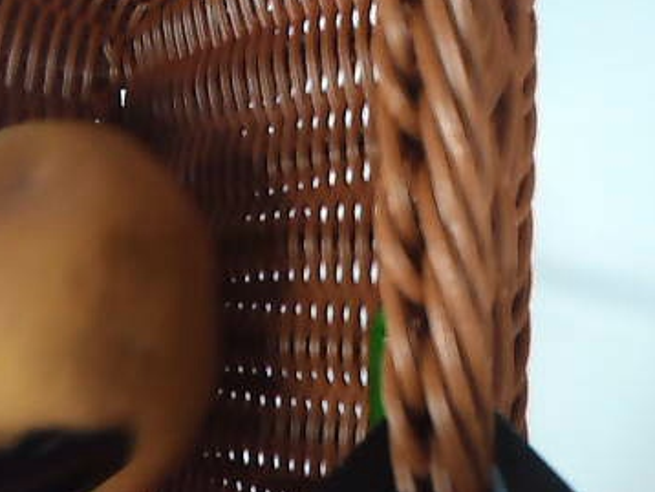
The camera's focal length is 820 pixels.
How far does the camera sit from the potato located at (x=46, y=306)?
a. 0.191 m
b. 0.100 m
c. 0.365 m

a.

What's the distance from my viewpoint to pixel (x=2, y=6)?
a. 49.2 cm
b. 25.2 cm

b.

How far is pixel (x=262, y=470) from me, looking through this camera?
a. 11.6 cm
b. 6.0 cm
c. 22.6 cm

c.

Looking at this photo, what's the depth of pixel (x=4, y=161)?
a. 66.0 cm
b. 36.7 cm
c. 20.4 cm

c.

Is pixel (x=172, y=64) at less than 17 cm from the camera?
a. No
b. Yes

a.

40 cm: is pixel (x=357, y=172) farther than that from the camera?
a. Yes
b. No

b.

